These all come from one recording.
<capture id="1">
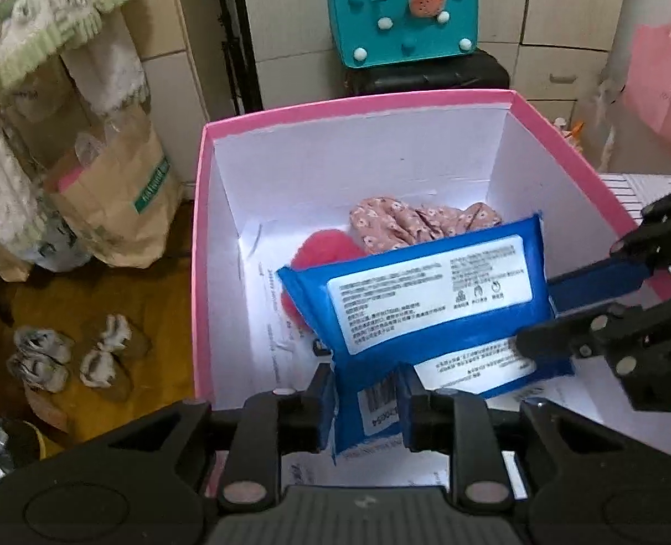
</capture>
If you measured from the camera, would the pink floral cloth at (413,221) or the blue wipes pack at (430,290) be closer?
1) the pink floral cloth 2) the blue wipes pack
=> 2)
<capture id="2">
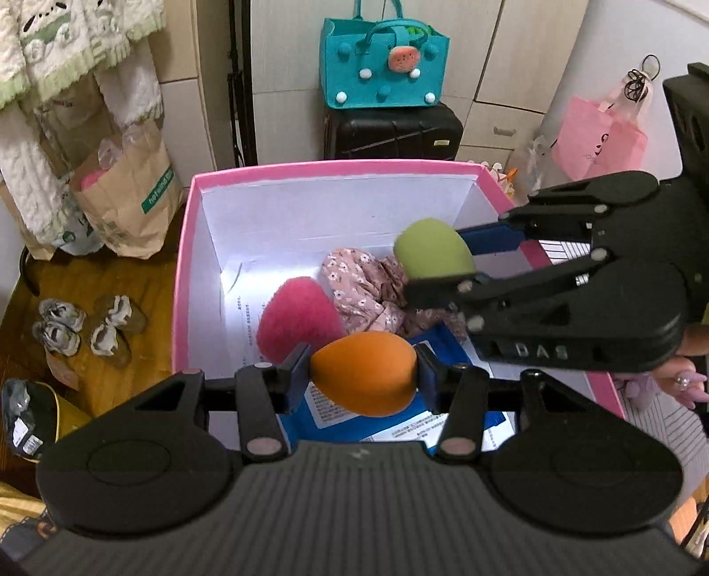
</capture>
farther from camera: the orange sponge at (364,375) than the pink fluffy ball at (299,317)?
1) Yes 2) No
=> 2)
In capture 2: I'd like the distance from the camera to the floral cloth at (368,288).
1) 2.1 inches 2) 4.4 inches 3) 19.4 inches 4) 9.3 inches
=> 4)
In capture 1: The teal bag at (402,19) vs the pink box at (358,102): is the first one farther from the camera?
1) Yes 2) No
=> 1)
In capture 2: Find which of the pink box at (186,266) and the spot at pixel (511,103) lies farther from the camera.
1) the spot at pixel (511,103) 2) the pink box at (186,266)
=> 1)
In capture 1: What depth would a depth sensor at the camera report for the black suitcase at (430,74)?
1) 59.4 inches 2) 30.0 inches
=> 2)
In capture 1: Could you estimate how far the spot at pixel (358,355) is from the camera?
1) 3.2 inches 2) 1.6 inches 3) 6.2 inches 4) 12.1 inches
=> 3)
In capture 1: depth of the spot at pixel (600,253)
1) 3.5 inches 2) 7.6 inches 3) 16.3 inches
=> 2)
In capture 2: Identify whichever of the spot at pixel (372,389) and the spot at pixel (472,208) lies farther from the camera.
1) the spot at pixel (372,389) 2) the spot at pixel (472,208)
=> 2)
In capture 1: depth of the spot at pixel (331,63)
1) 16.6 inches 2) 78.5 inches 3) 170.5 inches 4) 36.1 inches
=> 4)
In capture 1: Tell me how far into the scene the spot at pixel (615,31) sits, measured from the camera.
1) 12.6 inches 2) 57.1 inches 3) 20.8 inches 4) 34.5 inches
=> 4)
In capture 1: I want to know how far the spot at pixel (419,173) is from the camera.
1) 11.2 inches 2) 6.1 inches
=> 1)
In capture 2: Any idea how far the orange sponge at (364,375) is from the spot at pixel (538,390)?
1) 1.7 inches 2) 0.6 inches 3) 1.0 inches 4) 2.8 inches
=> 4)
